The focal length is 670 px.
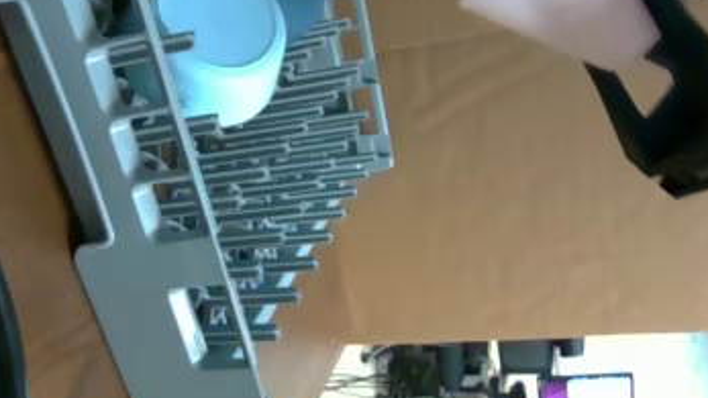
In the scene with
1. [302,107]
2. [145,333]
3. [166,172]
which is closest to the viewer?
[166,172]

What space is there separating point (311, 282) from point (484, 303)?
9.73 inches

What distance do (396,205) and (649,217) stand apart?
1.008ft

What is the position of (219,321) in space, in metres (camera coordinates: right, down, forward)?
(-0.089, 0.081, 0.425)

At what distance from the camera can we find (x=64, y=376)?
0.389 m

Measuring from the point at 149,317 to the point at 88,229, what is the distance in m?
0.069

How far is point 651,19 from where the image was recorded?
0.305 m

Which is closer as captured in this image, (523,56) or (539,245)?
(523,56)

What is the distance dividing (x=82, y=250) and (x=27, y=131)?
0.258ft

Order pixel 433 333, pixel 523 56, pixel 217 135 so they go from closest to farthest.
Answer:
pixel 217 135
pixel 523 56
pixel 433 333

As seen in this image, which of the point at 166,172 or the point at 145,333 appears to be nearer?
the point at 166,172

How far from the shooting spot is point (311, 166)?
66.4cm

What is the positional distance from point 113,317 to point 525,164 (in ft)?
1.885

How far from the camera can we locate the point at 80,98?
1.191ft

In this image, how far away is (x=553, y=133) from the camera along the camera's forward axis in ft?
2.713

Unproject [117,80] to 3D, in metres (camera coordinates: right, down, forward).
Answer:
(-0.133, -0.066, 0.368)

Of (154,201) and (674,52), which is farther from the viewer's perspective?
(154,201)

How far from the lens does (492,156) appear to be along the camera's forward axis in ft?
2.799

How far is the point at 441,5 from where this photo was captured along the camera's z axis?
81.7 centimetres

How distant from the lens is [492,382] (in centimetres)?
296.5

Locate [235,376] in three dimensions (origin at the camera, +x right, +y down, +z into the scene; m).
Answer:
(-0.078, 0.117, 0.425)

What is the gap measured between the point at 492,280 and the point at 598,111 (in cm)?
25.1

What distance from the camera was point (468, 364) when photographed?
332.3cm
